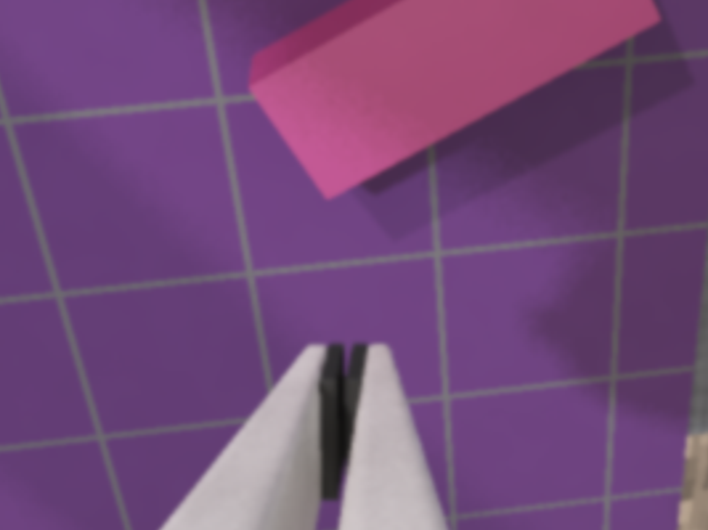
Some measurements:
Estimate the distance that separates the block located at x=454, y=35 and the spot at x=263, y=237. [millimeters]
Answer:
87 millimeters.
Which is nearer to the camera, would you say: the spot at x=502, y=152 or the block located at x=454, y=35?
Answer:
The block located at x=454, y=35.
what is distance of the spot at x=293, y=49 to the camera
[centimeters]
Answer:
23 centimeters.
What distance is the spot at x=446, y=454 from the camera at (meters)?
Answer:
0.33 meters.
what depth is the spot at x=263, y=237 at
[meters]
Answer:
0.28 meters.
